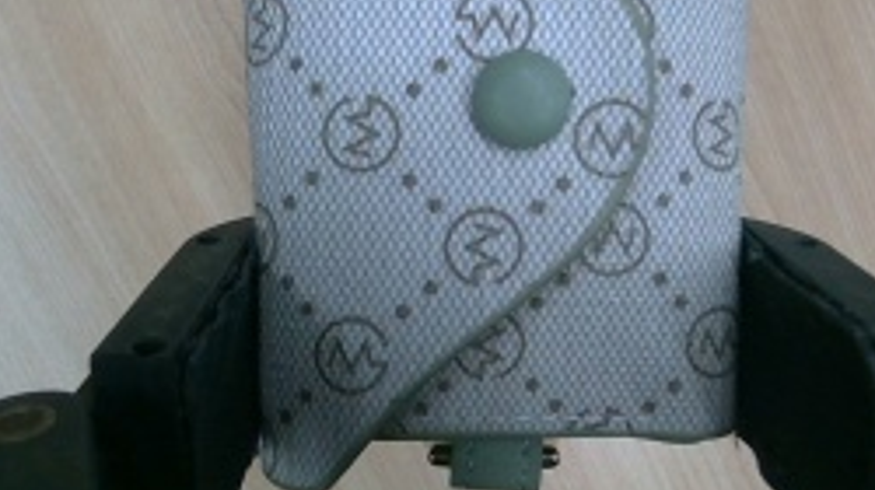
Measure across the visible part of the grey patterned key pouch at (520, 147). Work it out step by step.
Actual size ≈ 5.4 cm
Edge pixels: (253, 147), (740, 147)
Apparent size = 740 - 253 = 487 px
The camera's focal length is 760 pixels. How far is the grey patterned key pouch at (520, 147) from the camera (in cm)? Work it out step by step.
Depth = focal length * actual size / apparent size = 760 * 5.4 / 487 = 8.4 cm
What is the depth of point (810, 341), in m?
0.08
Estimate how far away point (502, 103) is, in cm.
7.9
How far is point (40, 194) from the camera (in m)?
0.22
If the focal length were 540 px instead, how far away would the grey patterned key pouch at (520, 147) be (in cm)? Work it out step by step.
Depth = focal length * actual size / apparent size = 540 * 5.4 / 487 = 6.0 cm
